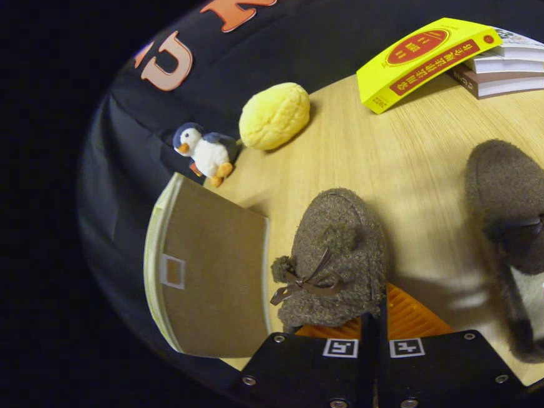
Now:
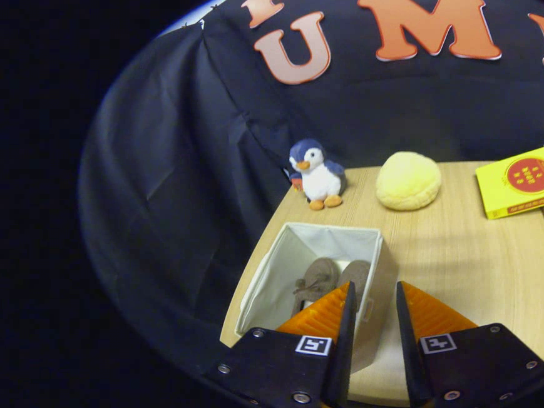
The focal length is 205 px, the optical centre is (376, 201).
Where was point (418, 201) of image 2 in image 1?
[278, 128]
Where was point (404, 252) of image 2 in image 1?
[276, 193]
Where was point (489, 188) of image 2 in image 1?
[366, 78]
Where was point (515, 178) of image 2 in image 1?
[397, 56]
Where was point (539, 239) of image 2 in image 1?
[468, 116]
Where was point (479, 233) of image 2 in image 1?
[364, 133]
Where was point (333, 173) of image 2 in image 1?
[213, 142]
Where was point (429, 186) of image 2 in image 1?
[280, 105]
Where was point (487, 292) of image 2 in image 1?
[389, 218]
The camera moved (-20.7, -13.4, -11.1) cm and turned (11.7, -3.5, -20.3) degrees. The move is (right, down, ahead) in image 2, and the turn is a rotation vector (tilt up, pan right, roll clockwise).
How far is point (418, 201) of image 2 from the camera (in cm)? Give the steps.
In image 1: (278, 128)
Lens distortion: too large to triangulate
Estimated depth ≈ 47.9 cm
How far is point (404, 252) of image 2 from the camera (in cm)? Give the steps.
In image 1: (276, 193)
Lens distortion: too large to triangulate
Estimated depth ≈ 44.4 cm
